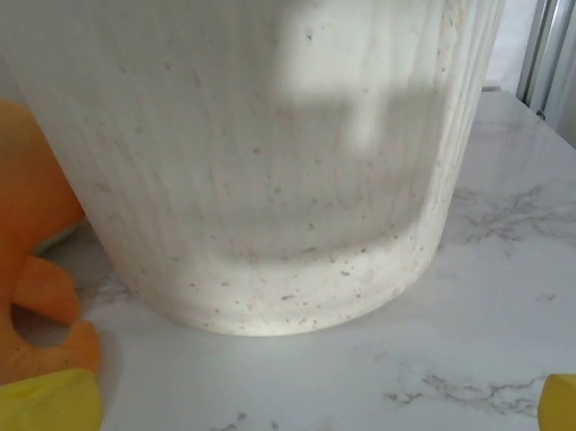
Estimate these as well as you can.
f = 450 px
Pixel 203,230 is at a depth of 17.9 centimetres.
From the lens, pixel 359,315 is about 22.8 centimetres away.
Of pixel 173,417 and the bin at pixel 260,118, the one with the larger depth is pixel 173,417.
